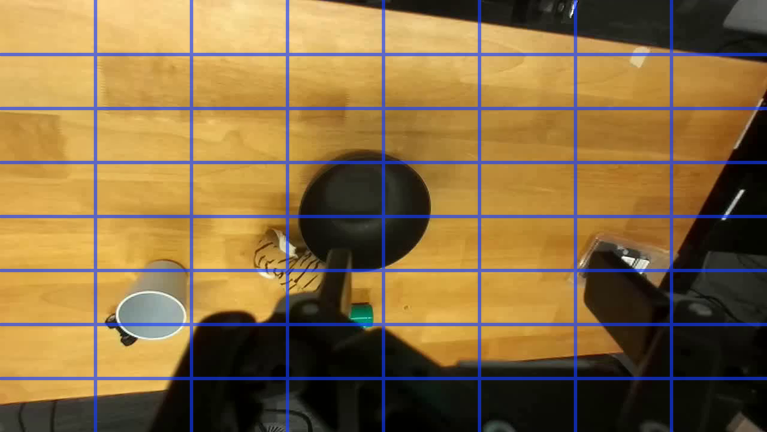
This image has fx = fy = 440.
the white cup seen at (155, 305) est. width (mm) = 75
